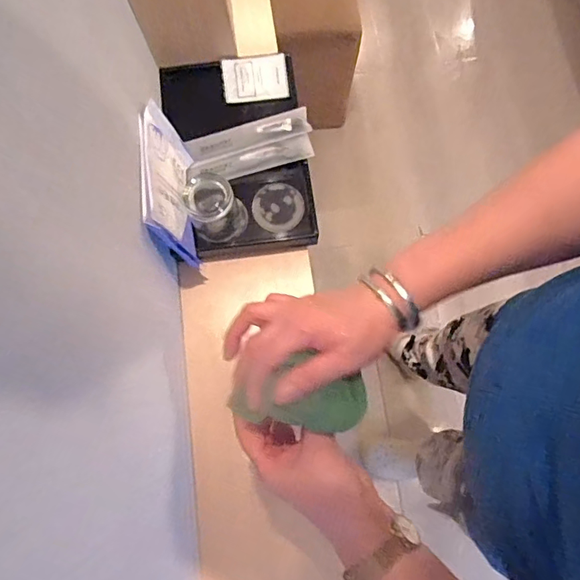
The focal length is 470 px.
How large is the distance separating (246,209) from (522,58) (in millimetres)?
1137

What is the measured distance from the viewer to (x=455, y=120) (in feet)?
4.708

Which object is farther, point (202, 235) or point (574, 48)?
point (574, 48)

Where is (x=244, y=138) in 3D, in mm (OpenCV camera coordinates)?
(-69, -227, 705)

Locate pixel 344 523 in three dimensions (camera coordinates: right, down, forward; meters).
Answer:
(0.040, 0.171, 0.343)

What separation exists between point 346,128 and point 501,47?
19.59 inches

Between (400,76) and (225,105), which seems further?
(400,76)

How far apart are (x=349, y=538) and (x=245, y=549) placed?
311 mm

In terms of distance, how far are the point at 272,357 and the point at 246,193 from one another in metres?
0.395

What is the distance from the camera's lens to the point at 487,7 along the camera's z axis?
1.371 meters

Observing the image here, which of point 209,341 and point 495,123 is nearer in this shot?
point 209,341

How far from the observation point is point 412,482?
1.169 m

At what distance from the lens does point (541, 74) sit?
4.385 ft

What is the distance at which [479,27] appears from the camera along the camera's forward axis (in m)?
1.401

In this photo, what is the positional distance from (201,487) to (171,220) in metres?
0.348

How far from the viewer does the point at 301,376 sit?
1.112ft

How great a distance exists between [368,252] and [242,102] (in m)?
0.703

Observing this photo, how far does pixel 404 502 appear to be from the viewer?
118.0 cm

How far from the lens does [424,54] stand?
1.437 m

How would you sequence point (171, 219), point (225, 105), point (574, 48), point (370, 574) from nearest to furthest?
point (370, 574), point (171, 219), point (225, 105), point (574, 48)

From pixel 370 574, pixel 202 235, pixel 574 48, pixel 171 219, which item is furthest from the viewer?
pixel 574 48

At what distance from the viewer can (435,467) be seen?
0.993 metres

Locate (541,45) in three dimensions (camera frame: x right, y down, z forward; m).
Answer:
(0.702, -0.681, 1.310)
